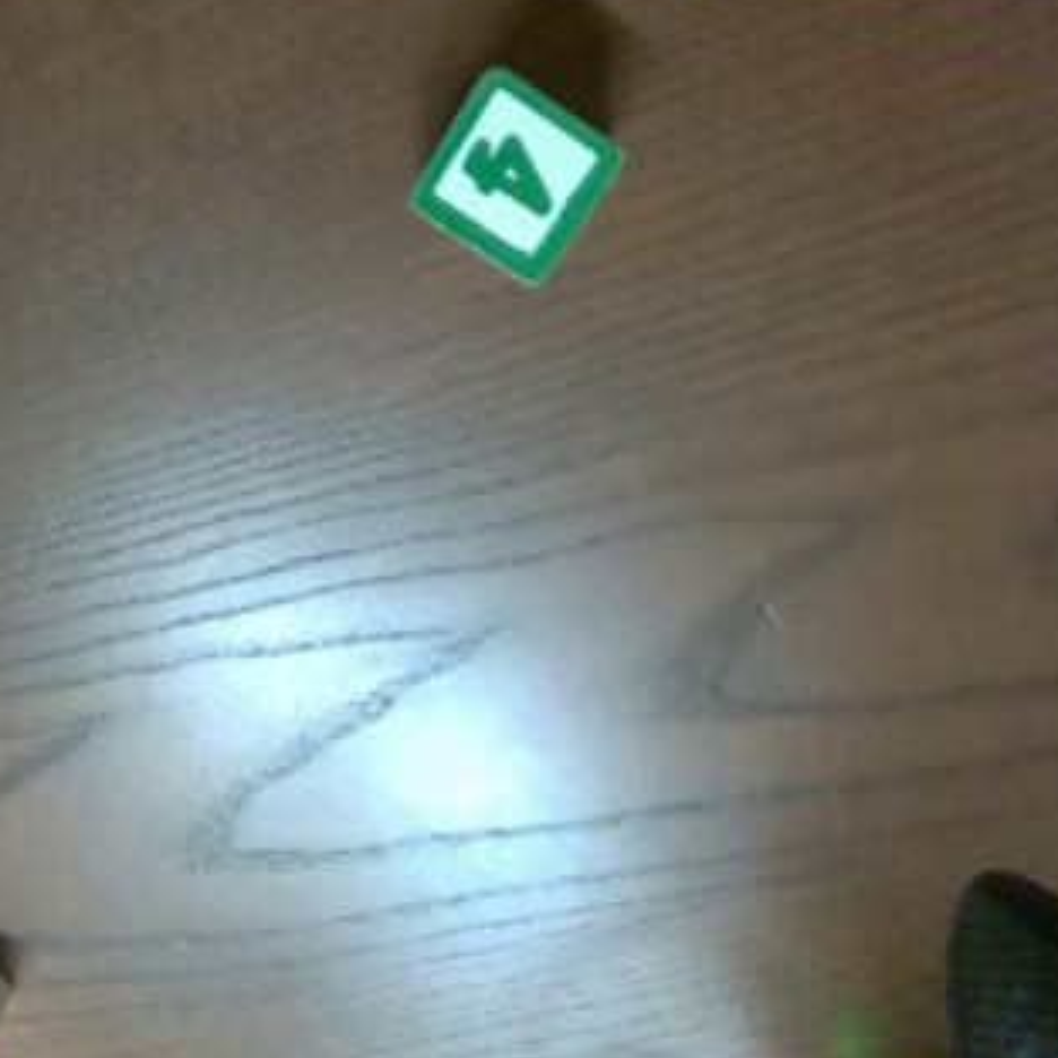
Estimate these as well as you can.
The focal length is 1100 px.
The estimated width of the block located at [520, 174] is 0.030 m.
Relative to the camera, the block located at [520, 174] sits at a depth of 0.202 m.
